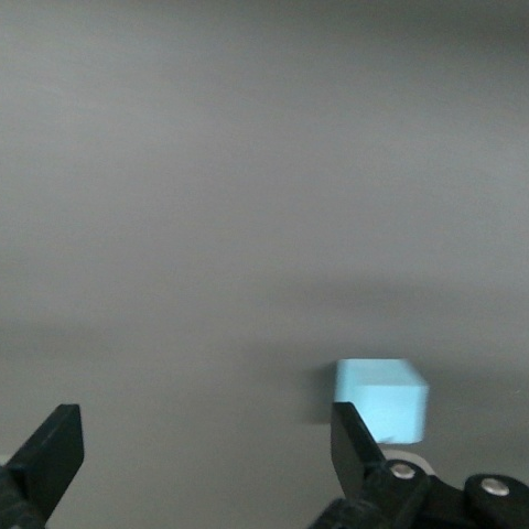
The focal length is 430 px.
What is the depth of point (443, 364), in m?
0.441
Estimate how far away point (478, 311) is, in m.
0.430
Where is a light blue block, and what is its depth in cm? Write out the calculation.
Pixel: (387, 390)
Edge pixels: (336, 401), (425, 401)
Size in the image = 425 − 336 = 89 px
Actual size ≈ 8.5 cm
Distance = focal length × actual size ÷ size in the image = 430 × 8.5 ÷ 89 = 41.1 cm
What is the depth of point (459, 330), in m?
0.434
